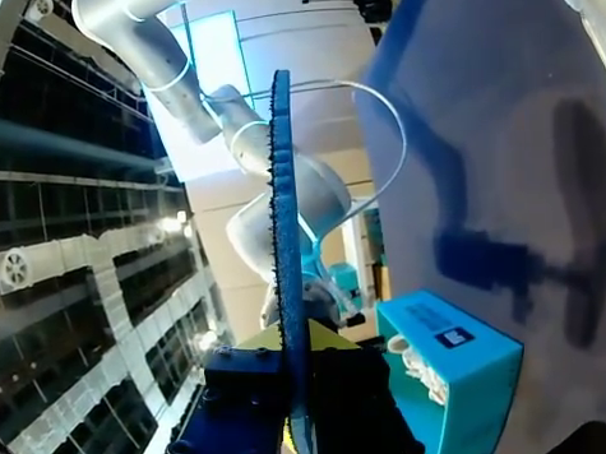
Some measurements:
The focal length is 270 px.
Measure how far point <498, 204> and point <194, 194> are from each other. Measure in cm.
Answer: Best guess: 214.9 cm.
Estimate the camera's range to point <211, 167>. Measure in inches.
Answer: Its depth is about 68.4 in.
